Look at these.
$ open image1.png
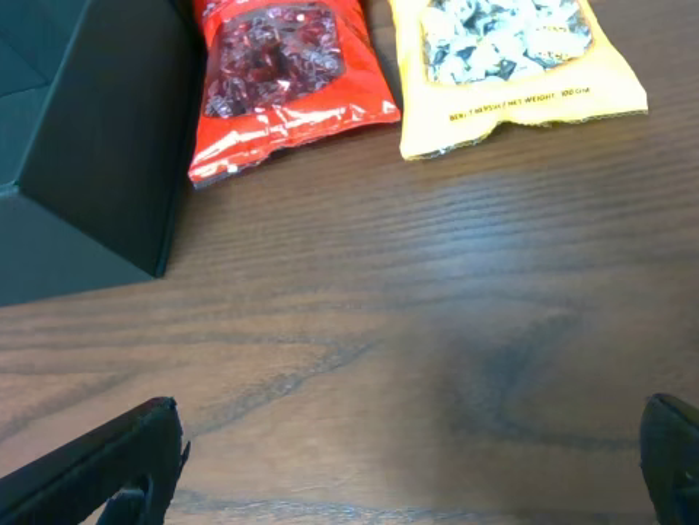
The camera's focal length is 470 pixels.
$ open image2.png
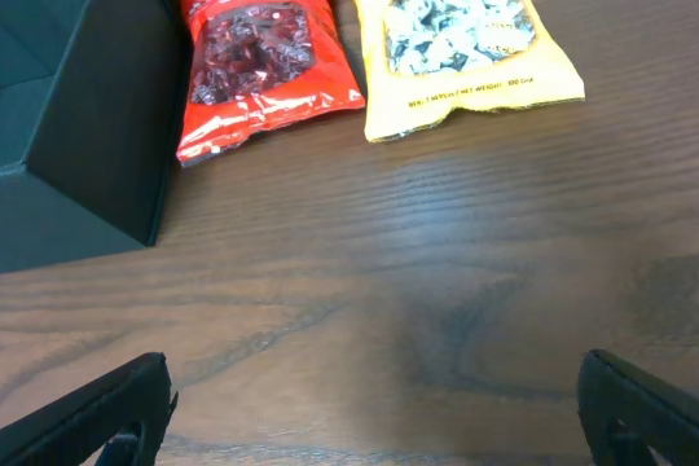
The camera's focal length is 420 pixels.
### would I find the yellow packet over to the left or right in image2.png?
Right.

